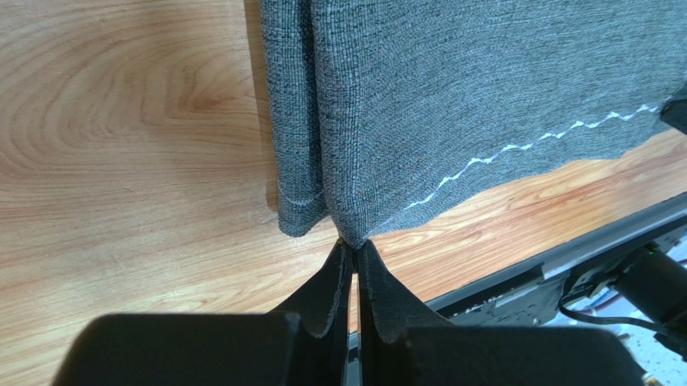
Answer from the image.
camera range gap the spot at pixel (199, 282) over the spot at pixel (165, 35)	5.8 cm.
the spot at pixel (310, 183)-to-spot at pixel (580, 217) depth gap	15.2 cm.
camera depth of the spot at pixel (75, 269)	12.7 cm.
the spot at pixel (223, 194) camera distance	13.4 cm.
